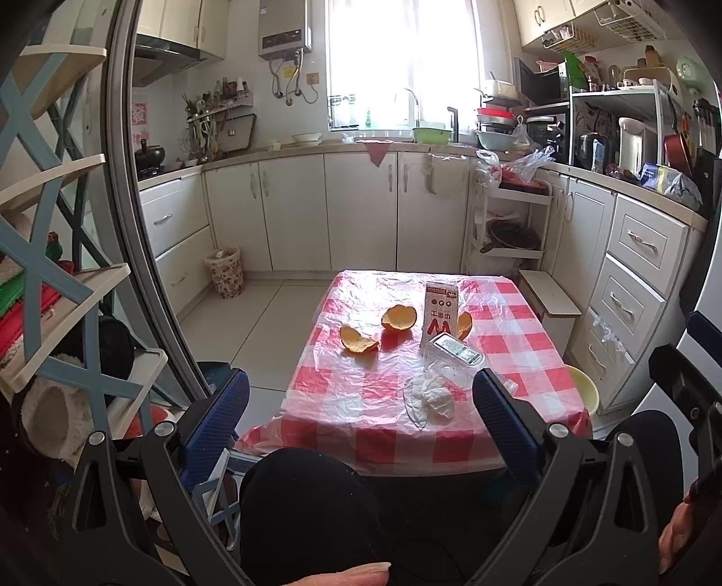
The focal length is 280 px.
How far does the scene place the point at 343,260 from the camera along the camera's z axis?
1.568 metres

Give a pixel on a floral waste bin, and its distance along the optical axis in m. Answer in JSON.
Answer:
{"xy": [224, 272], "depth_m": 1.443}

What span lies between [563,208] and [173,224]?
1.872 meters

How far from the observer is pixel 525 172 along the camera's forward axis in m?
1.031

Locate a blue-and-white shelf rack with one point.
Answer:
[35,269]

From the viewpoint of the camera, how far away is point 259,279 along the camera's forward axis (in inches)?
66.06

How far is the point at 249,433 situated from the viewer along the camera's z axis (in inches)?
15.14

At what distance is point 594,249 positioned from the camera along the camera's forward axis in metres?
0.756

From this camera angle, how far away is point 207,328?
126.2cm

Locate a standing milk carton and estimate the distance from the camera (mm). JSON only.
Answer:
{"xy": [440, 316], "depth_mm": 511}

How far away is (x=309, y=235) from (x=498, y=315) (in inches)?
45.99

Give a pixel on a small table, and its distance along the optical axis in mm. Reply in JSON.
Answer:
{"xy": [361, 433], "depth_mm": 345}

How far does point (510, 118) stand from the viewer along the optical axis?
1204mm

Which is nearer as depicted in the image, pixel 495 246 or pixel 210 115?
pixel 495 246

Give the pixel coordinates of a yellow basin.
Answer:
(585,395)

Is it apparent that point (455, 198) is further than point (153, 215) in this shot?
Yes

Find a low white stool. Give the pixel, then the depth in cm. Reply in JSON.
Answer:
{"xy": [548, 302], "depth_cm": 90.7}

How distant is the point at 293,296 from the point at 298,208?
1.595 ft

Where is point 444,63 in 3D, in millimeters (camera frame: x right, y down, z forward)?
(608, -1629, 1394)

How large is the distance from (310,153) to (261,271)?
0.773m

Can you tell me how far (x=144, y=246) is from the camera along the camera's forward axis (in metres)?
0.423

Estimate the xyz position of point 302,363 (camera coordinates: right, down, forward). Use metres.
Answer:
(-0.098, 0.124, 0.465)
